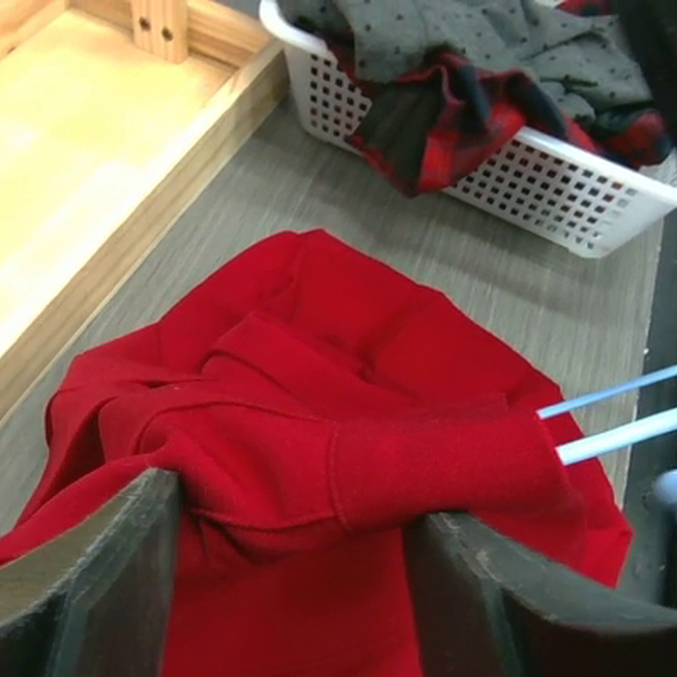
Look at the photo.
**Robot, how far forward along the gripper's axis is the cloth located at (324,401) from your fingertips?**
166 millimetres.

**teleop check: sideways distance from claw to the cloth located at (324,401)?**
Just about 16 millimetres to the right.

